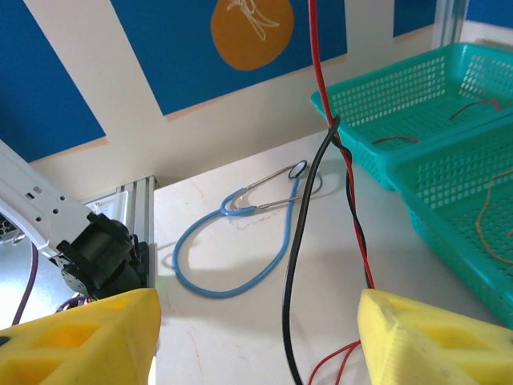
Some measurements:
The real-world width of the blue-tubed stethoscope is close to 24 cm.
The real-world distance between the blue-tubed stethoscope at pixel (228, 208) and the teal basket at pixel (409, 98) is approximately 45 cm.
